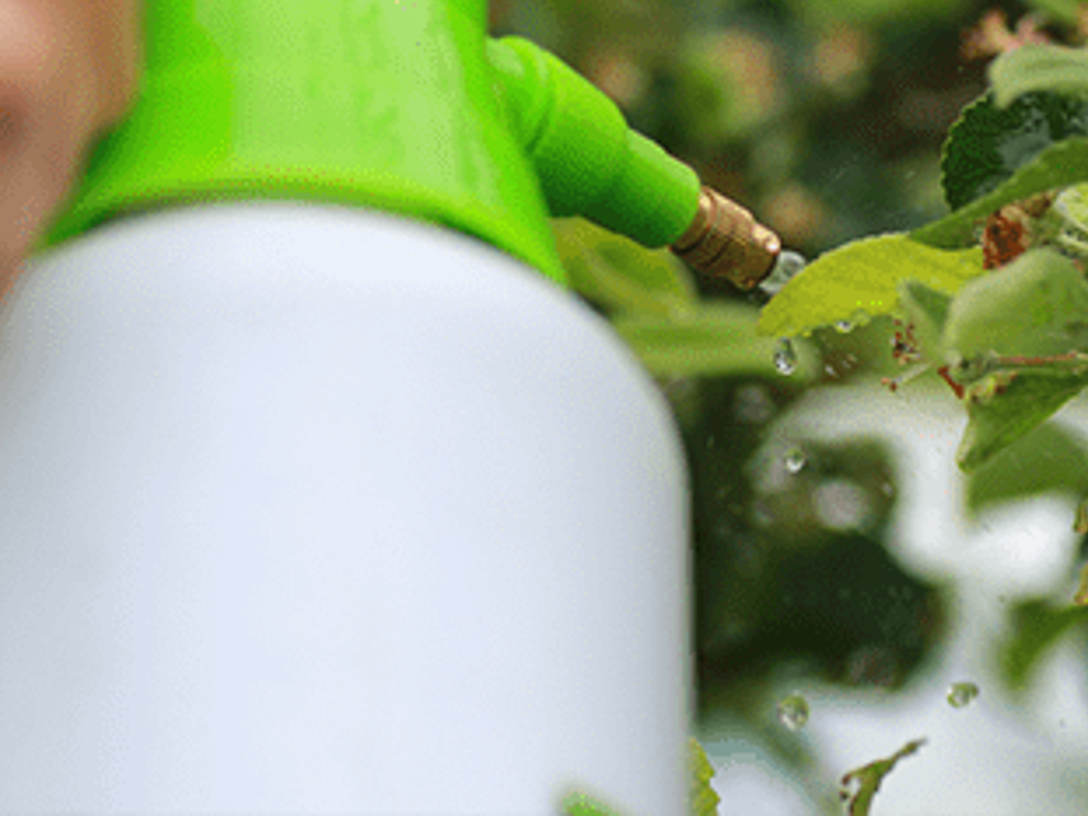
**The brass nozzle and the green leaf at (1068, 173): which of them is farther from the lens?
A: the brass nozzle
B: the green leaf**
A

**In the real world, how wide is the brass nozzle?**
1.2 centimeters

